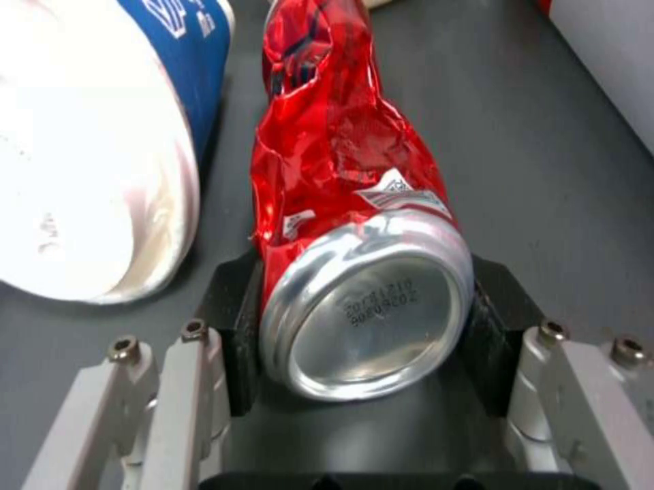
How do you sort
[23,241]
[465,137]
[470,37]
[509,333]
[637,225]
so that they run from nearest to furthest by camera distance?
1. [509,333]
2. [23,241]
3. [637,225]
4. [465,137]
5. [470,37]

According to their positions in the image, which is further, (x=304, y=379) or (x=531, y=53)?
(x=531, y=53)

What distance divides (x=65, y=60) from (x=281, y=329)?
0.07 m

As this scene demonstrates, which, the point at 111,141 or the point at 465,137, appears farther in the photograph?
the point at 465,137

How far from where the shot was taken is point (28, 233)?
0.10 meters

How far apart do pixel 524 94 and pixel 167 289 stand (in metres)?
0.19

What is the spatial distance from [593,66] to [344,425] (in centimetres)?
18.6

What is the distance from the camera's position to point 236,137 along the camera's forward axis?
0.586 ft

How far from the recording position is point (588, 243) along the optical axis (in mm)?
127

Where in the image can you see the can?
[341,170]

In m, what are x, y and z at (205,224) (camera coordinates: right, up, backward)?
(-0.055, 0.008, -0.149)

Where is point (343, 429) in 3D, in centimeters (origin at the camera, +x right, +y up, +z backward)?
(0.4, -4.1, -10.0)

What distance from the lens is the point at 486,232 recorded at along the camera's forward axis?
0.13m

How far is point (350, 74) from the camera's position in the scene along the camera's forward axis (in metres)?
0.11

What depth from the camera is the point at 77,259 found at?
0.11 meters

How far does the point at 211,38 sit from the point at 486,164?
0.14 metres

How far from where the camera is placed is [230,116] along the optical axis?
0.618ft

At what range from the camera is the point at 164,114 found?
0.10 meters
